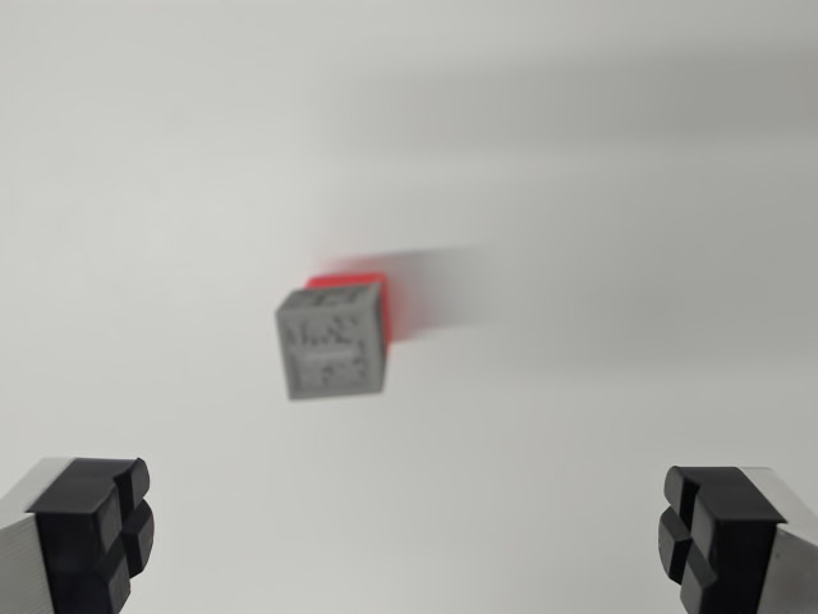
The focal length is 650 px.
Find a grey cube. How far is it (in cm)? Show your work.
Position in the image: (330, 326)
Opposite edges: (281, 345), (383, 337)
Apparent size = sqrt((383 - 281)^2 + (345 - 337)^2) = 102 px
True size ≈ 5.7 cm
Distance from the camera = focal length * true size / apparent size = 650 * 5.7 / 102 = 36.3 cm
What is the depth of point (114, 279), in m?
0.47
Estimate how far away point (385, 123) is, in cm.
43.5
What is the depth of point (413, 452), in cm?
49.4
